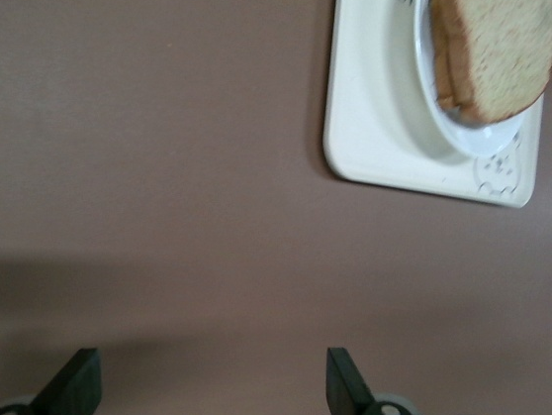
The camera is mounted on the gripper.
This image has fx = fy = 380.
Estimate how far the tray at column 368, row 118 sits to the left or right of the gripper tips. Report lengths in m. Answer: Right 0.13m.
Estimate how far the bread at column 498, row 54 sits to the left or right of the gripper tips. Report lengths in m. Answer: Right 0.26m.
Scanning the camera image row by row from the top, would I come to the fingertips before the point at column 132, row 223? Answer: No.
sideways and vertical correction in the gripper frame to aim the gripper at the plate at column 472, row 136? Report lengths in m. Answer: Right 0.27m, then up 0.12m.
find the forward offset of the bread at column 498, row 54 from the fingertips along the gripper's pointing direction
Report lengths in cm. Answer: ~22cm.
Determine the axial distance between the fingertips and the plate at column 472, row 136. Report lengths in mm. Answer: ~272mm.
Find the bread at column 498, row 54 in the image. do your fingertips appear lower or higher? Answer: Lower.
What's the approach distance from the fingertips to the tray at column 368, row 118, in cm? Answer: ~19cm.
